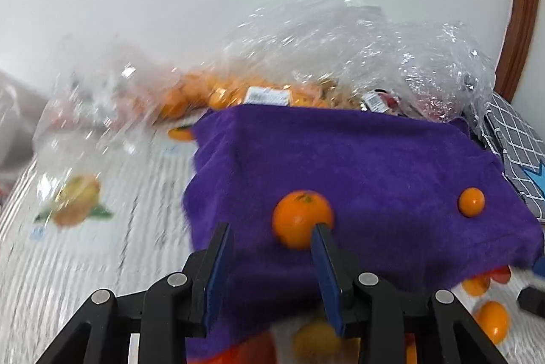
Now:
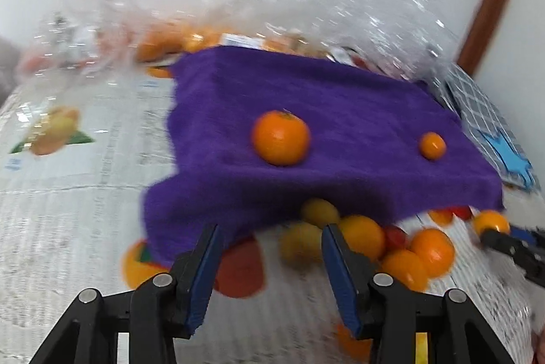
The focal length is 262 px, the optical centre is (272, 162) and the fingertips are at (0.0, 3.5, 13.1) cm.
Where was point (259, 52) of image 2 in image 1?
[285, 110]
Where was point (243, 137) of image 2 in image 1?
[262, 220]
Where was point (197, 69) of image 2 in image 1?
[217, 135]
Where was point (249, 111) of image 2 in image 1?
[270, 185]
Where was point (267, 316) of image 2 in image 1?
out of view
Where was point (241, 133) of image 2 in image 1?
[260, 214]
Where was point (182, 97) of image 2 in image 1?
[199, 173]
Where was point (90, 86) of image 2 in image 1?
[110, 153]
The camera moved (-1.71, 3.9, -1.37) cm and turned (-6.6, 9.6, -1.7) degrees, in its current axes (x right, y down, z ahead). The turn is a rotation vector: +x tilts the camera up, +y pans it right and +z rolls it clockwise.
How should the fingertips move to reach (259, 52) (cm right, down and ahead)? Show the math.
Same point in image 1: (285, 110)
Lens distortion: too large to triangulate
Estimated depth ≈ 30.0 cm
Right of the camera ≈ -1.7 cm
Down from the camera ≈ -13.4 cm
From the fingertips = (right, down, depth) - fingertips = (-1.7, -13.4, 30.0) - (0.0, 3.5, 13.1) = (-1.7, -16.9, 16.9) cm
If I closed now, would that point be between the fingertips? no
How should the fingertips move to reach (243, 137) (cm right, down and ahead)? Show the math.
Same point in image 1: (262, 220)
Lens distortion: small
Corrected for the turn = (262, 220) rotated by (6.6, -9.6, 1.7) degrees = (217, 189)
Shift in y = 189 - 137 = 52 px
Pixels from centre = 189 - 162 = 27 px
Depth = (focal length · move down - pixels from centre · move ahead) / shift = (262 · 3.9 - 27 · (-1.37)) / 52 = (1021.8 - (-36.99)) / 52 = 1058.79 / 52 = 20.4 cm
Right of the camera = (x - centre x) · depth / focal length = (243 - 272) · 20.4 / 262 = -2.3 cm
Down from the camera = (y - centre y) · depth / focal length = (137 - 162) · 20.4 / 262 = -1.9 cm
From the fingertips = (right, down, depth) - fingertips = (-2.3, -1.9, 20.4) - (0.0, 3.5, 13.1) = (-2.3, -5.4, 7.3) cm
If I closed now, would that point be between the fingertips? no
